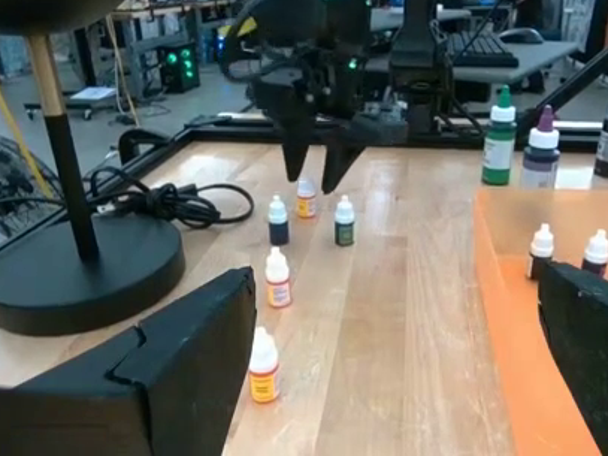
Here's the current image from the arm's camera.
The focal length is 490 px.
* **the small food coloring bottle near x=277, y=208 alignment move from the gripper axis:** left: 7.9 centimetres, down: 11.6 centimetres
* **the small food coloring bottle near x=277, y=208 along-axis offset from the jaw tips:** 32.9 centimetres
